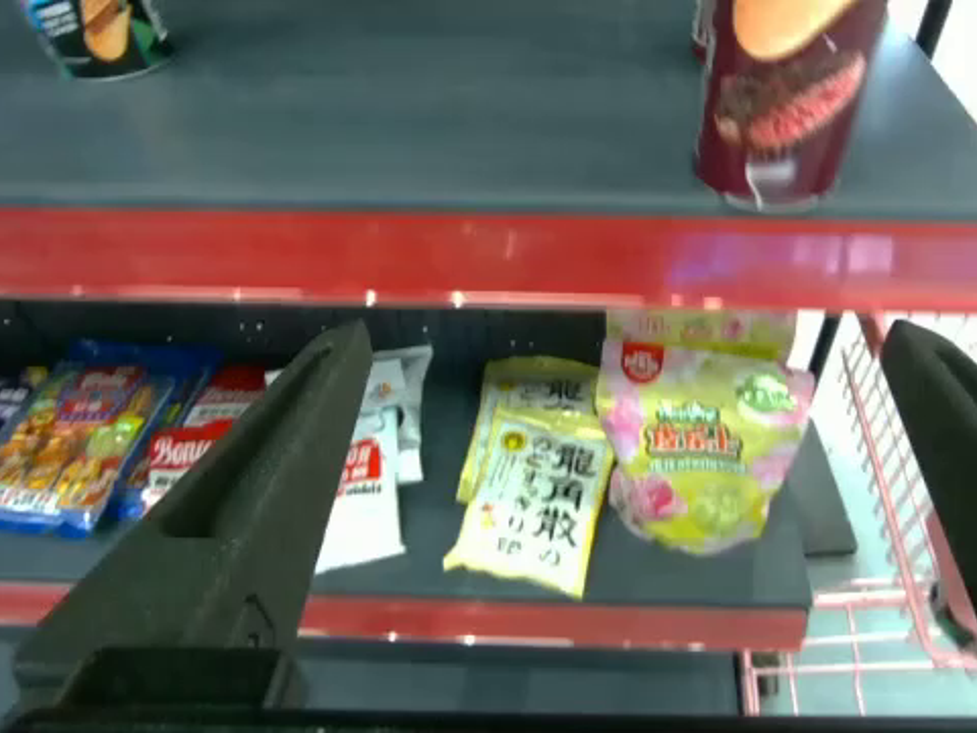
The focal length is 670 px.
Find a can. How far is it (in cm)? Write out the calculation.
Position in the image: (792, 47)
Edge pixels: (704, 90), (856, 109)
Apparent size = sqrt((856 - 704)^2 + (109 - 90)^2) = 153 px
Physical size: about 5.9 cm
Depth = focal length * physical size / apparent size = 670 * 5.9 / 153 = 25.8 cm
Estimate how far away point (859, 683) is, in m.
0.983
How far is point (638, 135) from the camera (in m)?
0.337
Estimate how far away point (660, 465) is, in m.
0.576
